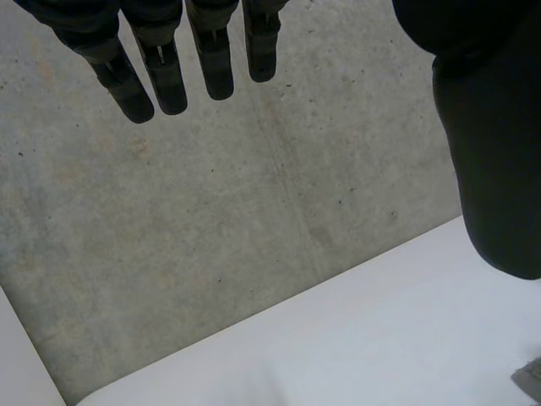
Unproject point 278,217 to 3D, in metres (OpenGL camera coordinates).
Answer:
(0.015, -0.026, -0.709)

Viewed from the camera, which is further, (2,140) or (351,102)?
(351,102)

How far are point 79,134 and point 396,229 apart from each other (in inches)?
27.33

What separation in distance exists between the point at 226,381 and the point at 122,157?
44.2cm

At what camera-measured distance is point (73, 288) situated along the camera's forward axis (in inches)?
24.75

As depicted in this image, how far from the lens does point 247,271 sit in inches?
27.67

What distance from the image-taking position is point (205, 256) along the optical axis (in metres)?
0.680

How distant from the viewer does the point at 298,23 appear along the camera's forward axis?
2.241ft

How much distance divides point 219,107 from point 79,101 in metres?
0.254

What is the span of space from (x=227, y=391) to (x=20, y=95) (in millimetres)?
618

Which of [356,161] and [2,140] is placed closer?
[2,140]

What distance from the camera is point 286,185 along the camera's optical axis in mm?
707

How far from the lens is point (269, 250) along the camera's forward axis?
71.0 centimetres

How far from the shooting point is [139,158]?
635 mm

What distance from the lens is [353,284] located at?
0.687m

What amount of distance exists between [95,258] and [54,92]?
0.313m

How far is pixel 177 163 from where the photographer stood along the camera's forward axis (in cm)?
65.2

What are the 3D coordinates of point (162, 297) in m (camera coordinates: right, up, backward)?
(-0.219, -0.185, -0.667)

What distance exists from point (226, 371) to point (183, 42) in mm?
611

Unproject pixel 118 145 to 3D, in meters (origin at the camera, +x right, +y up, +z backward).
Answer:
(-0.289, 0.114, -0.626)
